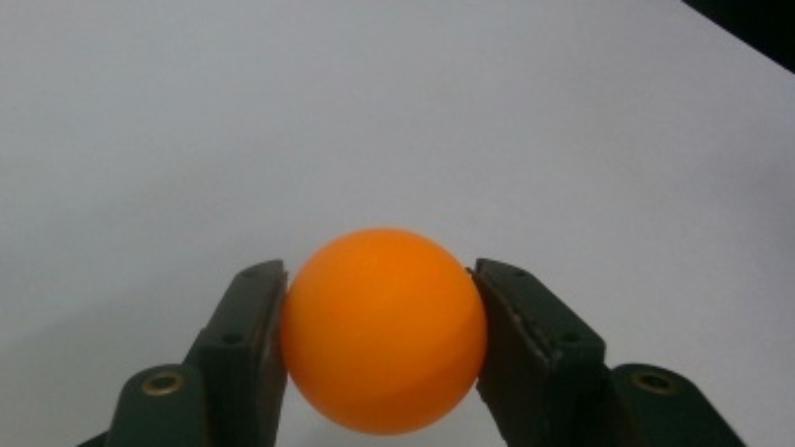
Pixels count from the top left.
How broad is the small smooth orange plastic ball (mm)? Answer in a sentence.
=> The small smooth orange plastic ball measures 36 mm across.
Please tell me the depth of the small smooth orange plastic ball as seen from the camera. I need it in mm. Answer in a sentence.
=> The depth of the small smooth orange plastic ball is 79 mm.
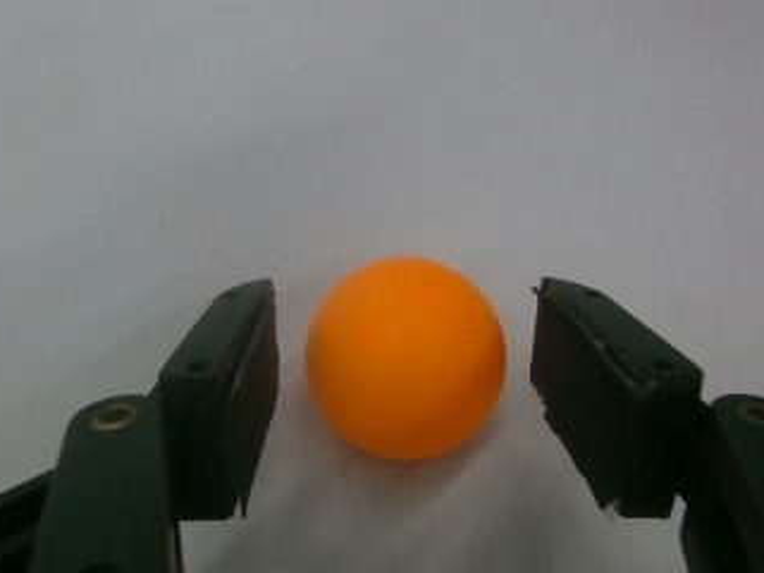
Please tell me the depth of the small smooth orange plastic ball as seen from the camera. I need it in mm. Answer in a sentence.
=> The depth of the small smooth orange plastic ball is 91 mm.
